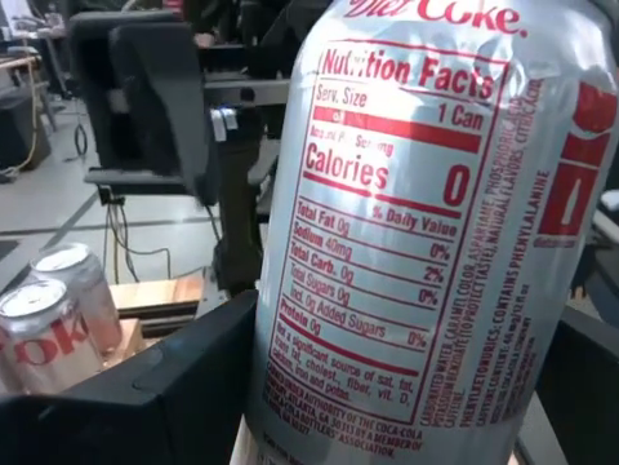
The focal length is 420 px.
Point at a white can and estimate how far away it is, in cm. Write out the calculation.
Location: (66, 264)
Opposite edges: (49, 249), (120, 329)
Apparent size = √((120 − 49)² + (329 − 249)²) = 107 px
Actual size ≈ 11.8 cm
Depth = focal length × actual size / apparent size = 420 × 11.8 / 107 = 46.3 cm
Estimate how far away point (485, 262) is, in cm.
6.7
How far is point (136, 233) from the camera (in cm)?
271.7
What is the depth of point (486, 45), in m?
0.062
